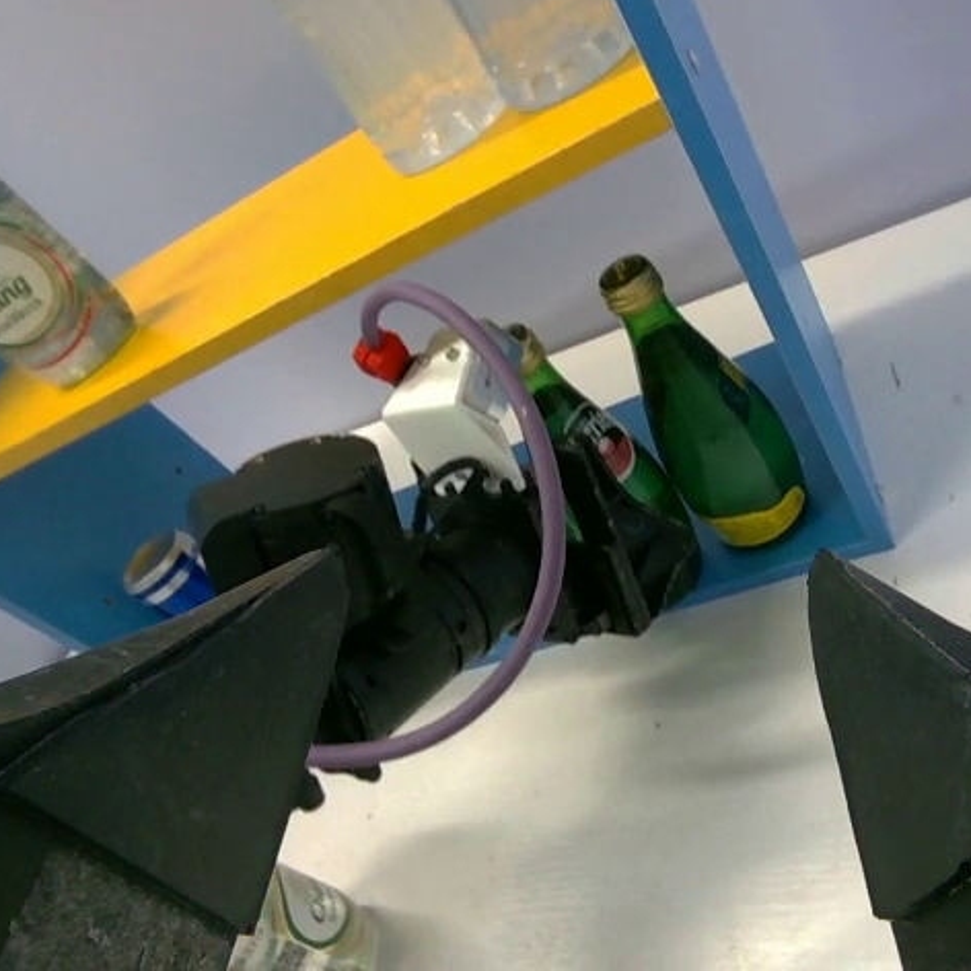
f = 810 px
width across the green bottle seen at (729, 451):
5.4 cm
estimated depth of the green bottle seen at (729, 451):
42.0 cm
